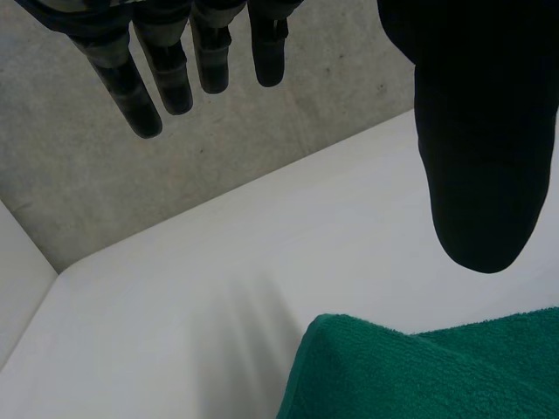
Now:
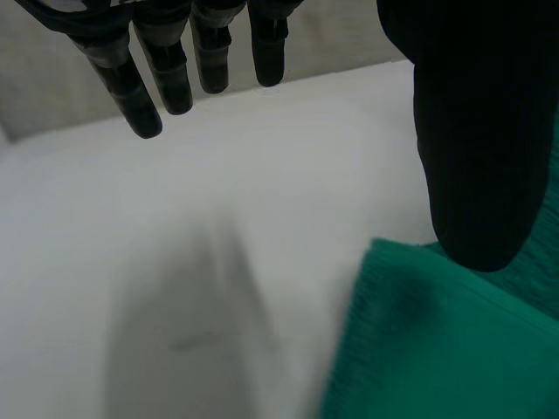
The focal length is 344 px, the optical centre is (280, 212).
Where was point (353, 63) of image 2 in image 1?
[352, 129]
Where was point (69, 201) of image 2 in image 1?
[110, 329]
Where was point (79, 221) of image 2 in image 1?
[121, 350]
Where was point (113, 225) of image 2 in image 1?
[151, 349]
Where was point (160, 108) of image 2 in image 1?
[181, 213]
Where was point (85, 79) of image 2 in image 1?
[113, 203]
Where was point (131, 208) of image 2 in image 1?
[166, 327]
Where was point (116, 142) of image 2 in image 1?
[146, 257]
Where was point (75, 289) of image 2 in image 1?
out of view
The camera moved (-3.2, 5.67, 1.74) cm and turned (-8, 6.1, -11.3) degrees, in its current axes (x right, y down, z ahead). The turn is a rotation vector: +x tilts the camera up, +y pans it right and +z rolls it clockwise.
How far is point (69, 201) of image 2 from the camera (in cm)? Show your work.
Match in image 1: (110, 329)
Lens distortion: small
With the camera's turn undone = (110, 329) rotated by (8, -6.1, 11.3) degrees = (52, 244)
Parallax in y = 244 − 201 = 43 px
Pixels from centre = 244 − 212 = 32 px
Depth = (focal length × move down − pixels from centre × move ahead) / parallax = (344 × 5.67 − 32 × 1.74) / 43 = (1950.48 − 55.68) / 43 = 1894.8 / 43 = 44.1 cm
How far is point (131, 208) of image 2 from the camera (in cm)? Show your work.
Match in image 1: (166, 327)
Lens distortion: small
With the camera's turn undone = (166, 327) rotated by (8, -6.1, 11.3) degrees = (112, 252)
Parallax in y = 252 − 208 = 44 px
Pixels from centre = 252 − 212 = 40 px
Depth = (focal length × move down − pixels from centre × move ahead) / parallax = (344 × 5.67 − 40 × 1.74) / 44 = (1950.48 − 69.6) / 44 = 1880.88 / 44 = 42.7 cm
